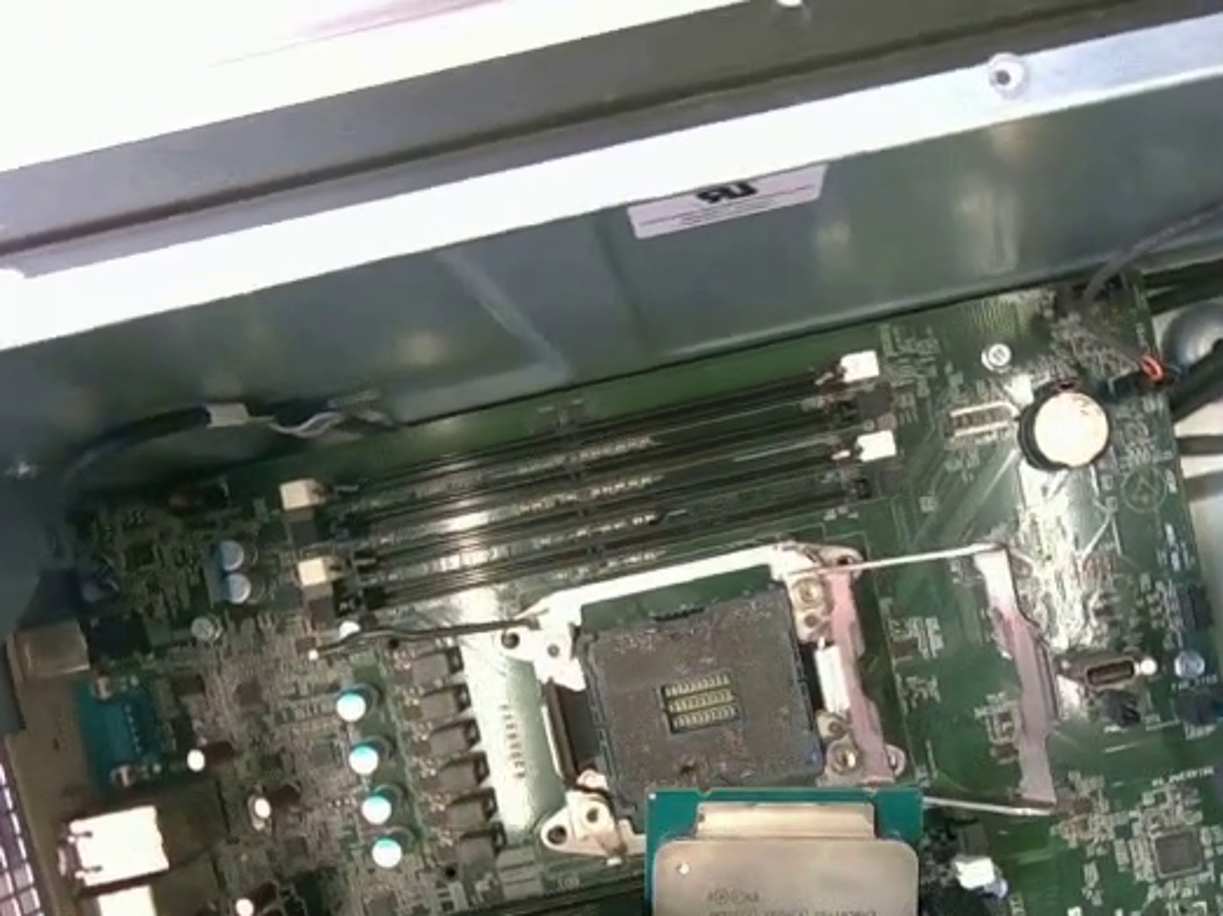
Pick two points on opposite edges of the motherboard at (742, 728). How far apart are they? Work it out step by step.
Physical size ≈ 30.5 cm
Opposite edges: (75, 859), (1211, 637)
Size in pixels = sqrt((1211 - 75)^2 + (859 - 637)^2) = 1157 px
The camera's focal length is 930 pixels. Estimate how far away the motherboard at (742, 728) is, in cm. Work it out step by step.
Depth = focal length * physical size / size in pixels = 930 * 30.5 / 1157 = 24.5 cm
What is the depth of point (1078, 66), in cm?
10.4
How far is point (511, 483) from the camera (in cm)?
25.4
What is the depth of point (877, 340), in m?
0.254
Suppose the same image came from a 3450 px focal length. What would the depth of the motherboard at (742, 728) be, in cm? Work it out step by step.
Depth = focal length * physical size / size in pixels = 3450 * 30.5 / 1157 = 90.9 cm
